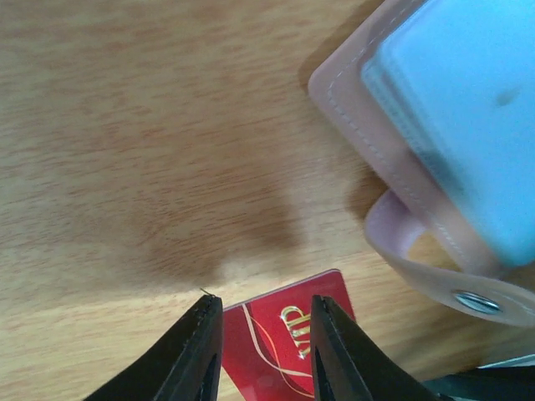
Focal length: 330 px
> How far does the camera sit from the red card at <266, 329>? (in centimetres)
11.8
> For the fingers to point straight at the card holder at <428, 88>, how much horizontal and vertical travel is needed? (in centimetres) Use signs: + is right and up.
[3.8, 6.2]
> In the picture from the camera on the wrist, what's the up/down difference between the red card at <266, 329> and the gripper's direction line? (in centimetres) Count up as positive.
-2.2
